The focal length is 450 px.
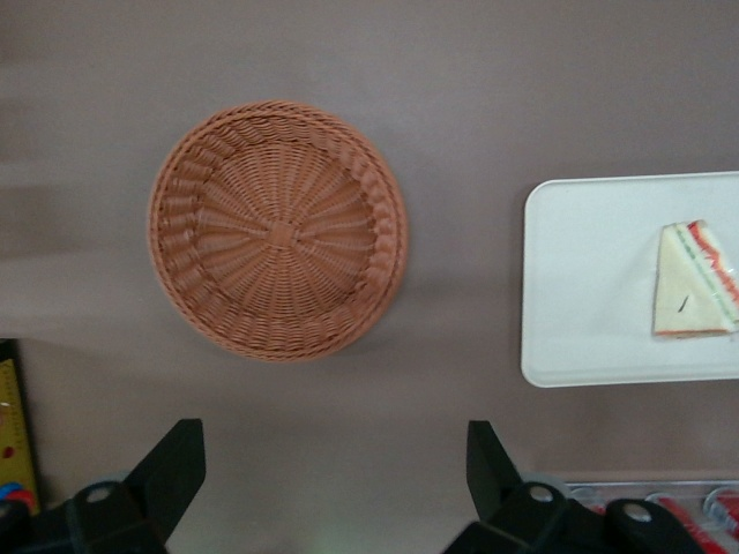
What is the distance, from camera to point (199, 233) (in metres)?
0.543

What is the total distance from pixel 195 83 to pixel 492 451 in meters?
0.541

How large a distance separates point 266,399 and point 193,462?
1.570ft

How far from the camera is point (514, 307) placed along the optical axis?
0.572 metres

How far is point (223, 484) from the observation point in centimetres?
62.9

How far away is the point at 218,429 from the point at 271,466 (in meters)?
0.090

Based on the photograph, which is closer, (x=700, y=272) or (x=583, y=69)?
(x=583, y=69)

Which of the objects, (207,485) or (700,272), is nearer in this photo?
(700,272)

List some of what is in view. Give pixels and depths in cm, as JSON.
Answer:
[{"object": "sandwich", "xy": [692, 283], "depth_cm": 56.1}, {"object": "bare basket", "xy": [278, 229], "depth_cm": 53.9}, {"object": "tray", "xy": [589, 290], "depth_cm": 56.5}]

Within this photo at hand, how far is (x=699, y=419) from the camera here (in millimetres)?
602

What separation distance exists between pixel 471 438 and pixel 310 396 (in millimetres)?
486

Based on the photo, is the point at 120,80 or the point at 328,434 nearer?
the point at 120,80

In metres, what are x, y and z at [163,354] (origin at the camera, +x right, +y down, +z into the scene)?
(-0.277, 0.095, 0.590)

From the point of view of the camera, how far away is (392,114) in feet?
1.722

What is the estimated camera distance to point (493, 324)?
57.7 cm

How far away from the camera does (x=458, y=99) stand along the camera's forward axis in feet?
1.710

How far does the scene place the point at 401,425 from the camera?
60.7cm

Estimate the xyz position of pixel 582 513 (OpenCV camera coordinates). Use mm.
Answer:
(49, 54, 104)
